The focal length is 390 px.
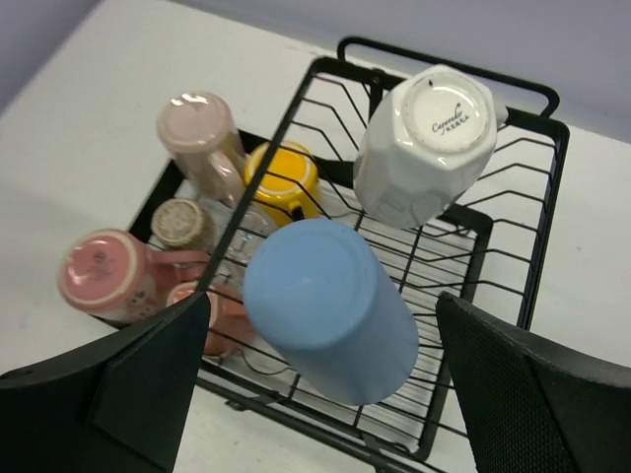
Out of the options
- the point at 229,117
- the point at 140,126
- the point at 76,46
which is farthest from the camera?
the point at 76,46

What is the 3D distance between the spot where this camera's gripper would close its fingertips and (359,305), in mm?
18

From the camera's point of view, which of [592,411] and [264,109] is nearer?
[592,411]

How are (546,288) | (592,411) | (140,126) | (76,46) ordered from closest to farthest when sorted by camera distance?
(592,411) → (546,288) → (140,126) → (76,46)

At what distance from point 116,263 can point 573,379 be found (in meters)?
0.392

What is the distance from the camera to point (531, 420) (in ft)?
0.259

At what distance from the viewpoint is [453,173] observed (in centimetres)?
21.2

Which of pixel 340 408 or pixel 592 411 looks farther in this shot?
pixel 340 408

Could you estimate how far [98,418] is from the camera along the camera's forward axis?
7.7 cm

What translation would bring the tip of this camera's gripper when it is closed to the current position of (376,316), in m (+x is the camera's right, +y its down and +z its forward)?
(0.023, 0.013, 0.013)

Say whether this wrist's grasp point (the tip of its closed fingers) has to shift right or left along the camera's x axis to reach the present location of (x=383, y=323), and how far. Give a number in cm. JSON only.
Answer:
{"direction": "right", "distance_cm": 2.8}

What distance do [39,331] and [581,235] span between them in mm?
723

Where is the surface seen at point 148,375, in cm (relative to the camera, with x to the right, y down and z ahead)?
(-4.5, 3.4, 9.8)

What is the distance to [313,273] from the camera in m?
0.163

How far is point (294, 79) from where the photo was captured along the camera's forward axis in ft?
2.060

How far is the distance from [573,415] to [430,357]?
1.370 ft

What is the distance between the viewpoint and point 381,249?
1.674ft

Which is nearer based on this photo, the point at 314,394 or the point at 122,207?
the point at 314,394

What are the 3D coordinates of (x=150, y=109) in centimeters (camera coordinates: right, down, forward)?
(-27.8, -21.3, 61.7)

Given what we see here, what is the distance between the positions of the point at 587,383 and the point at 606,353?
506 millimetres

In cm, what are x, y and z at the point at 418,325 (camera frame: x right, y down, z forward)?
(11.6, 10.1, 47.4)

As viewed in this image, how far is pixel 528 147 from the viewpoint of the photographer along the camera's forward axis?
0.565 meters

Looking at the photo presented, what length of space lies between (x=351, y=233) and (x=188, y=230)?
0.343 m

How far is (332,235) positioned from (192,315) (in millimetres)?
68

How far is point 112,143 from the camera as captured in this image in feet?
1.958

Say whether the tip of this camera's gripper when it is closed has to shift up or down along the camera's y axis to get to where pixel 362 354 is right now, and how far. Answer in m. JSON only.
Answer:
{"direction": "down", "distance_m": 0.031}

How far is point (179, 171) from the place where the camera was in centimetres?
52.1
